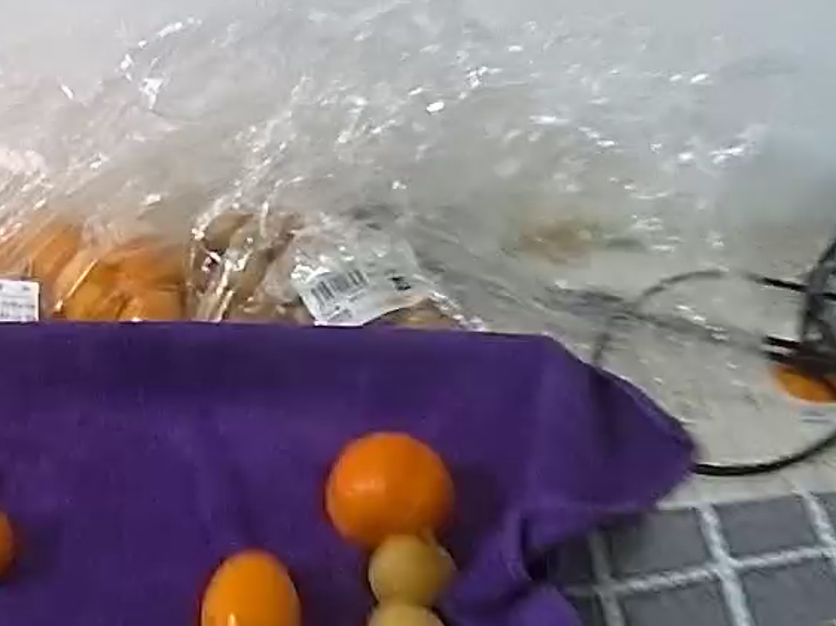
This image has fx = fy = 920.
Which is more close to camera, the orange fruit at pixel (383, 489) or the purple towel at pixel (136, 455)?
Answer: The orange fruit
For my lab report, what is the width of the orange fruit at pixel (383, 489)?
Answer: 1.6 inches
